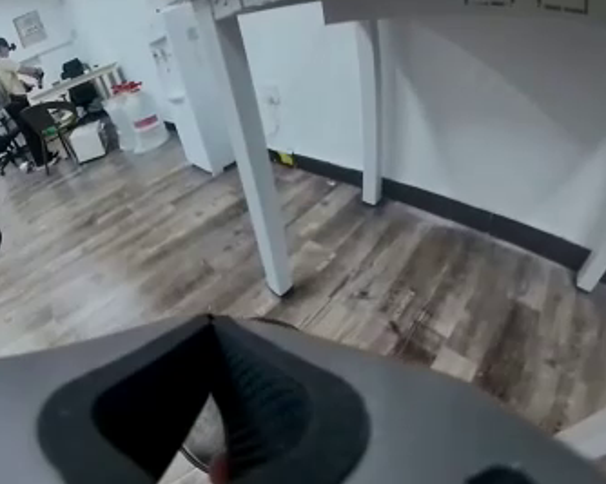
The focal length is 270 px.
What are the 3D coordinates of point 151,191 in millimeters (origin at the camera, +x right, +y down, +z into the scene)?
(-819, -258, 1312)

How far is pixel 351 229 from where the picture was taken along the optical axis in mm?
965

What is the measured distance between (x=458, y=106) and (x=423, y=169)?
240mm

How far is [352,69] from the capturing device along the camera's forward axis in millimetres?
811

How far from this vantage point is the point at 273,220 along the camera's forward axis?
60.1 centimetres

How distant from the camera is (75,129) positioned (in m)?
1.704

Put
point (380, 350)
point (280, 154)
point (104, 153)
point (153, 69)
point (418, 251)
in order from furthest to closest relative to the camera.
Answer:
point (104, 153), point (153, 69), point (280, 154), point (418, 251), point (380, 350)

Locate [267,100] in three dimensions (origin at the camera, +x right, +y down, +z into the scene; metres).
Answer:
(-0.139, -0.647, 1.140)

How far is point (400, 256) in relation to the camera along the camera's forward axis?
857mm

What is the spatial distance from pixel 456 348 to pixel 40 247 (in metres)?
1.749

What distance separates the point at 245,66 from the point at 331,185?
0.814 m

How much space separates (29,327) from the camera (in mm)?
687

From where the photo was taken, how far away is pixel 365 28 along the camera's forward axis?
622 millimetres

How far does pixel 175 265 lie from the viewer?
0.900 m

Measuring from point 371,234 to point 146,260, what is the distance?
2.685 ft

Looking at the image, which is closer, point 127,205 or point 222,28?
point 222,28

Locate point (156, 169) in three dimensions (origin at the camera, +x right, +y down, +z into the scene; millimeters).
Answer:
(-912, -442, 1505)

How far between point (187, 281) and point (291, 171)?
0.721m

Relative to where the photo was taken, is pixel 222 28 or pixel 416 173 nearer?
pixel 222 28

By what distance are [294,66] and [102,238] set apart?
1148 millimetres

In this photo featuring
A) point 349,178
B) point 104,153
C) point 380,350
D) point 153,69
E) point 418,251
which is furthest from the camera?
point 104,153

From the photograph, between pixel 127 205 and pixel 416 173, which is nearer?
pixel 416 173

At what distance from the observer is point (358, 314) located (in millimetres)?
736
